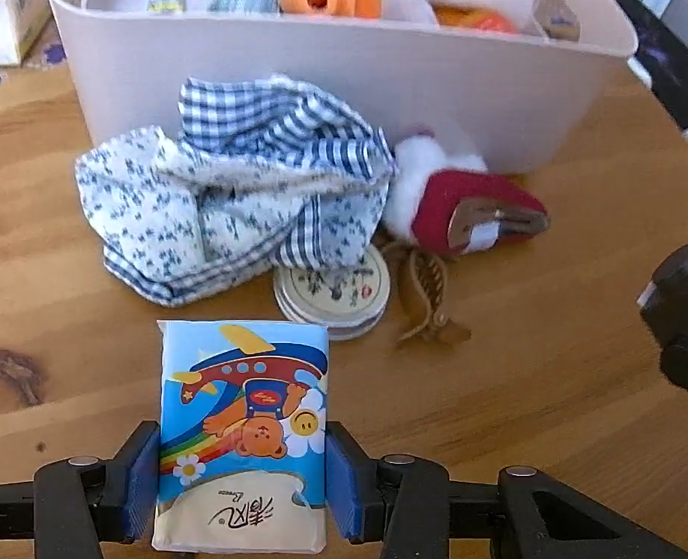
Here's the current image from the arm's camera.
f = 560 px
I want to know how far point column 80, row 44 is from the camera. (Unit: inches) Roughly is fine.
8 inches
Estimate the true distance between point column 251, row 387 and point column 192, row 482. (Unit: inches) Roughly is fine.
1 inch
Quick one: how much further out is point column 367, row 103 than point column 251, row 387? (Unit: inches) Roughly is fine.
4 inches
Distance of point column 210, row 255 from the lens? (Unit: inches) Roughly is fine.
10 inches
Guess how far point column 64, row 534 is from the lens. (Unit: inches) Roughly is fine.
3 inches
